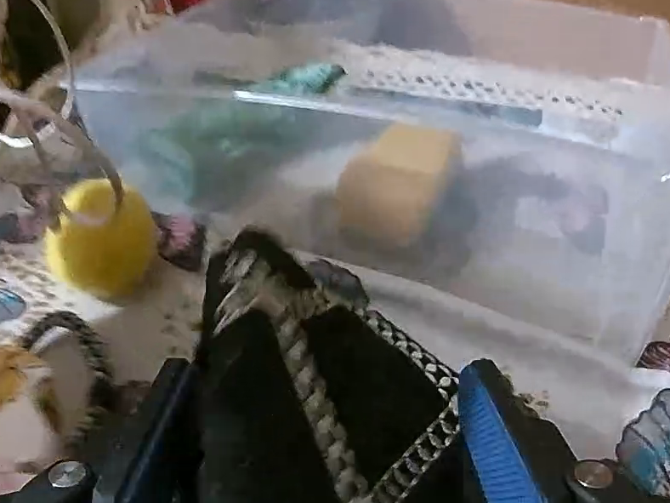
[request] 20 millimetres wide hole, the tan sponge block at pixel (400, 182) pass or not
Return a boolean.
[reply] False
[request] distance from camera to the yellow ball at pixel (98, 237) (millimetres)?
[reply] About 185 millimetres
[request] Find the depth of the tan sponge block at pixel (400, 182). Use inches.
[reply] About 6.4 inches
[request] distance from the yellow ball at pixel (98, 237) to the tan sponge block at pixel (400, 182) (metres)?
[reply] About 0.114 metres
